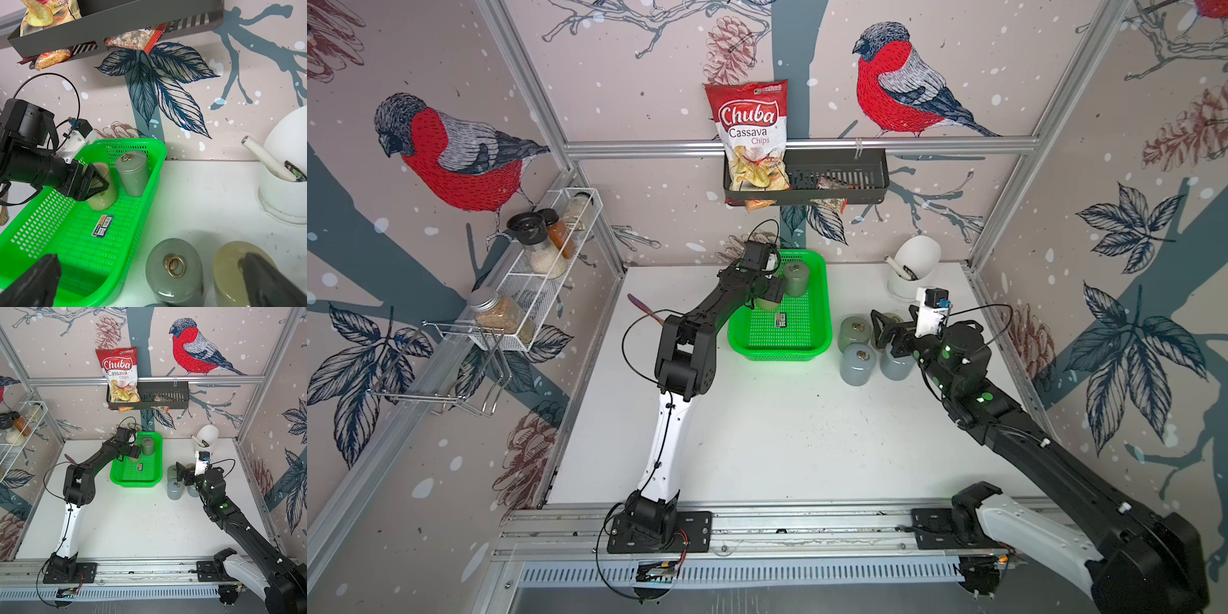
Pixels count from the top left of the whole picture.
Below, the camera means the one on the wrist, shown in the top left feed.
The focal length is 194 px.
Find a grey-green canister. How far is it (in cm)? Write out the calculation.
Position in the image: (134, 173)
Edge pixels: (120, 180), (149, 167)
Span in the image = √((149 − 120)² + (180 − 167)²) = 32 px
Real span ≈ 7.7 cm
Distance from the camera = focal length × real span ÷ span in the image = 194 × 7.7 ÷ 32 = 46.7 cm
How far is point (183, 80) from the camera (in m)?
0.51
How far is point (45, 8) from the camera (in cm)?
35.6
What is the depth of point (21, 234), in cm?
38.9
